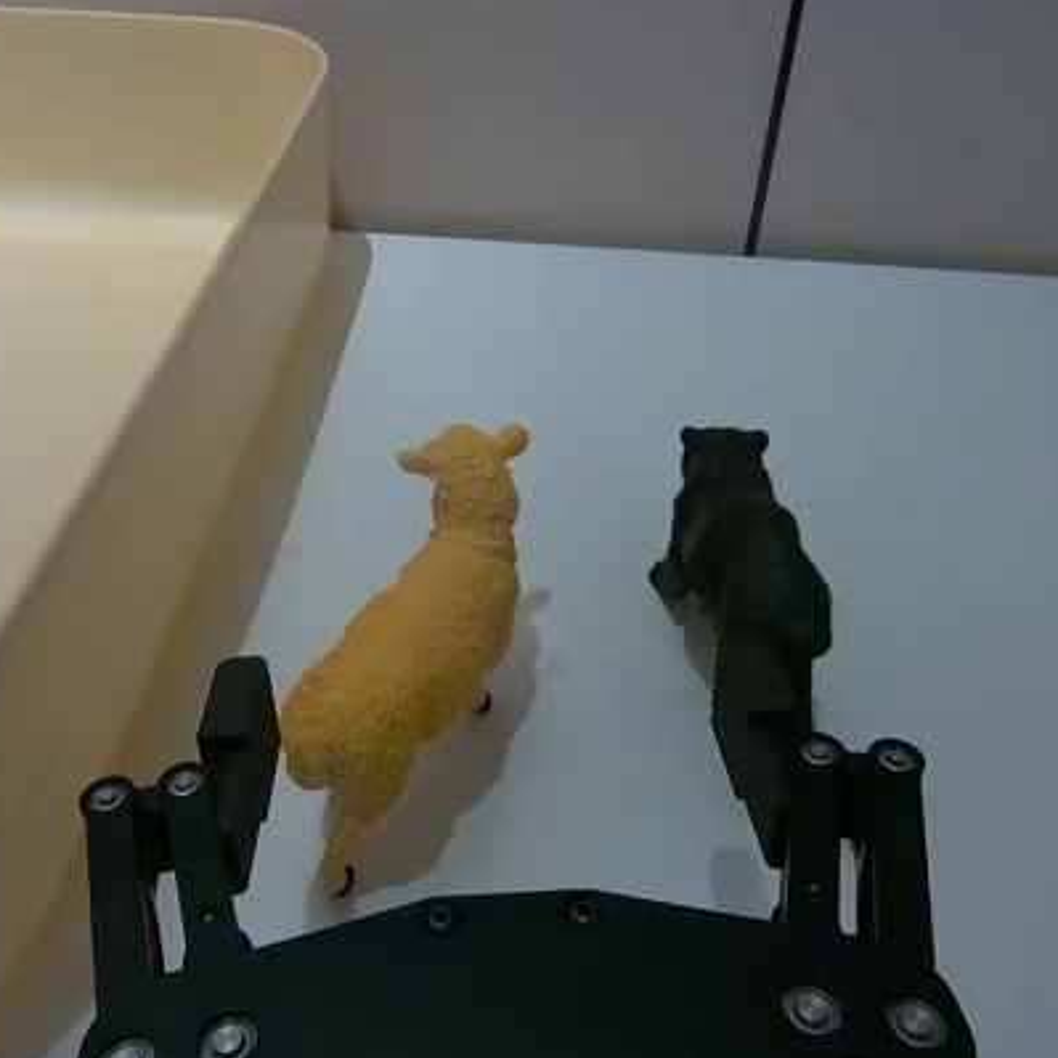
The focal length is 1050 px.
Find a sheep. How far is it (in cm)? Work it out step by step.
Position in the image: (412, 650)
Edges: (347, 624), (487, 690)
Span in pixels = sqrt((487 - 347)^2 + (690 - 624)^2) = 155 px
Actual span ≈ 3.1 cm
Depth = focal length * actual span / span in pixels = 1050 * 3.1 / 155 = 21.0 cm
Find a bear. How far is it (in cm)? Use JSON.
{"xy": [743, 560], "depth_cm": 21.8}
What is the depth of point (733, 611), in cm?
21.5
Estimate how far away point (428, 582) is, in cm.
21.2
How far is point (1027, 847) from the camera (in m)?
0.228
